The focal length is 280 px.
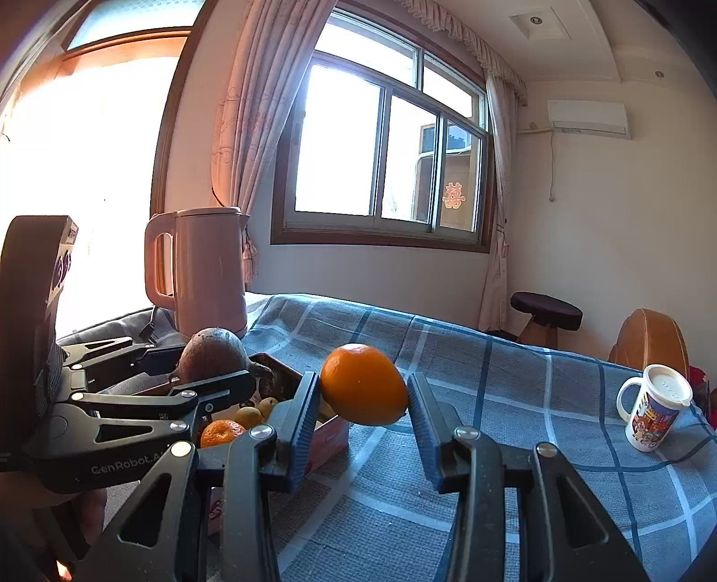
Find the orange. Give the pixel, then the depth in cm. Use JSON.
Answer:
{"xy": [364, 384], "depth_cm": 10.8}

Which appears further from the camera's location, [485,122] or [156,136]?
[485,122]

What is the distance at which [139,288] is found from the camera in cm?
89.4

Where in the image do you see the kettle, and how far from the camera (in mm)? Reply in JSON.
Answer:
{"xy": [204, 268], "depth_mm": 397}

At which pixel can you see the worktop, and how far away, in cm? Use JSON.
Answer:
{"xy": [515, 403], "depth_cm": 32.4}

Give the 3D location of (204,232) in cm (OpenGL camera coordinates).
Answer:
(-25.1, 12.2, -37.7)

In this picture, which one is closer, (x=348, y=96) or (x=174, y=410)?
(x=174, y=410)

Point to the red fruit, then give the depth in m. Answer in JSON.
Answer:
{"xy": [210, 355], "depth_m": 0.142}

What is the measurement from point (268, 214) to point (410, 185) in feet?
3.322

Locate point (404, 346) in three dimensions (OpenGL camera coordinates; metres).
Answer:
(0.068, -0.059, -0.424)

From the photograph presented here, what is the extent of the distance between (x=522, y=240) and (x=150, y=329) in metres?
2.686

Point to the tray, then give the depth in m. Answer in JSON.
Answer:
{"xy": [287, 381], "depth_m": 0.304}

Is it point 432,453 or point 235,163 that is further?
point 235,163

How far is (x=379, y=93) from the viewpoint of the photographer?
1.301m

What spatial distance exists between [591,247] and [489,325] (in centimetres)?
120.3

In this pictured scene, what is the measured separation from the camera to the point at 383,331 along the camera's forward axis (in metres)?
0.446

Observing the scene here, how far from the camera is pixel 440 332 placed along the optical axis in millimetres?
425

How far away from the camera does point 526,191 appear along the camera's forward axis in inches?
81.44

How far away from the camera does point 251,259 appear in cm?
104.6

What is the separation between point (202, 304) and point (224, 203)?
2.417ft

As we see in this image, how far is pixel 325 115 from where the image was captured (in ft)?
3.899

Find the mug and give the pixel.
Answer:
[652,408]

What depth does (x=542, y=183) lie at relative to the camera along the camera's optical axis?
1920 millimetres
